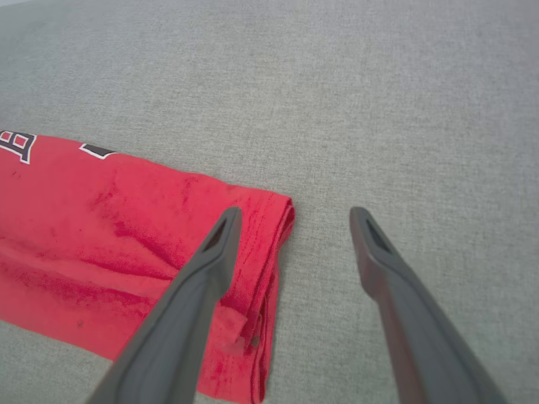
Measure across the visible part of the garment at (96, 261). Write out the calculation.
Real size ~ 13.2 cm
Opposite edges: (75, 345), (124, 154)
Size in pixels = sqrt((124 - 75)**2 + (345 - 154)**2) = 197 px
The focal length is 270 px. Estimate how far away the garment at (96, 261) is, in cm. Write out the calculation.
Distance = focal length * real size / size in pixels = 270 * 13.2 / 197 = 18.1 cm
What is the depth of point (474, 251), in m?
0.160
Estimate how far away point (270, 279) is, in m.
0.163
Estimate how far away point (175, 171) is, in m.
0.193
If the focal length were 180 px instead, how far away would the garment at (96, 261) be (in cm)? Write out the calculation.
Distance = focal length * real size / size in pixels = 180 * 13.2 / 197 = 12.1 cm
